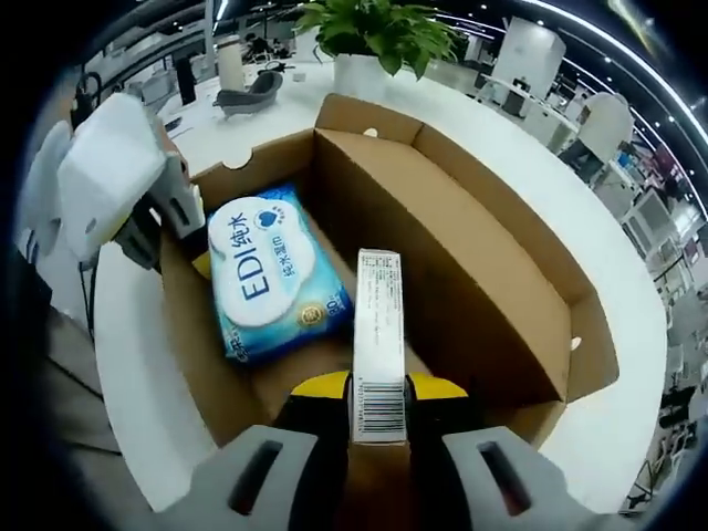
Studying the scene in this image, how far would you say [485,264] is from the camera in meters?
0.14

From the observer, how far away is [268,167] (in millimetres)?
183

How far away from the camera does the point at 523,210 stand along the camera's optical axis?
20.7cm

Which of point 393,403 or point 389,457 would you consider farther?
point 389,457

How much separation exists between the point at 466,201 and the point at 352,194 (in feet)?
0.39

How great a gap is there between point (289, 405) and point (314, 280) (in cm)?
8.5

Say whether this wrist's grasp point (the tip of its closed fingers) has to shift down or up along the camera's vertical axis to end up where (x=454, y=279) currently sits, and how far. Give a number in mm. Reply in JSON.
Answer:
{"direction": "up", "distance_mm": 50}

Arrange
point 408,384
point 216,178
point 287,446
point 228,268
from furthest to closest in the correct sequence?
point 216,178, point 228,268, point 408,384, point 287,446

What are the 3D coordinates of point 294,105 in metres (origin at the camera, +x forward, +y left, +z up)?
(0.424, 0.181, 0.386)

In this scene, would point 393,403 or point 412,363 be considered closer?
point 393,403

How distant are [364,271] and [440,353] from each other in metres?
0.09

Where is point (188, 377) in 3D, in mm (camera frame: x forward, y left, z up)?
(77, 88, -51)

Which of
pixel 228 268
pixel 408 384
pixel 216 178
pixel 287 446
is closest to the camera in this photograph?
pixel 287 446

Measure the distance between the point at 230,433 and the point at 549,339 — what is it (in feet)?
0.66

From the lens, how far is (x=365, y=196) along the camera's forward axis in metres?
0.16

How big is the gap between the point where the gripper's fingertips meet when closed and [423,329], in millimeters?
53

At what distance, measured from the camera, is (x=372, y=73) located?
40.7cm

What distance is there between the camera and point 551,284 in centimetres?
19.8

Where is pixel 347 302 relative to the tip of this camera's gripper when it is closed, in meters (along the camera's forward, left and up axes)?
(0.028, 0.028, 0.034)

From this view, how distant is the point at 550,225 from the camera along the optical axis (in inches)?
12.27

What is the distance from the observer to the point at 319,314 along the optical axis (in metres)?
0.15

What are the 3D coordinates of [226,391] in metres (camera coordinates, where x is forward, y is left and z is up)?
(0.106, 0.088, -0.073)

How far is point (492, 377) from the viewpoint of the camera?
0.419ft

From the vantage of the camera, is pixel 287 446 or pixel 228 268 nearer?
pixel 287 446

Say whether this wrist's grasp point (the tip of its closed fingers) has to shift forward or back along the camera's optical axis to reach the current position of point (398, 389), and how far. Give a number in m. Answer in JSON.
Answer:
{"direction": "back", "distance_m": 0.020}

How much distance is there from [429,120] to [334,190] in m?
0.41

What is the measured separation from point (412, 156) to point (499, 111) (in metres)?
4.11
